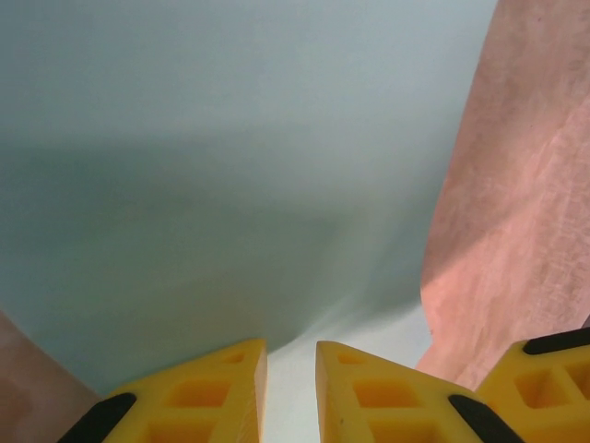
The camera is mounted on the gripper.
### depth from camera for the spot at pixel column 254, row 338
~9.5 cm

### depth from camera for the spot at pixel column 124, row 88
~6.1 cm

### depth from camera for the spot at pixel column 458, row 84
~13.1 cm

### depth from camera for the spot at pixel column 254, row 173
~8.3 cm

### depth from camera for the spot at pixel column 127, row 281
~6.9 cm

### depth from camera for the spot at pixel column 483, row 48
~13.7 cm

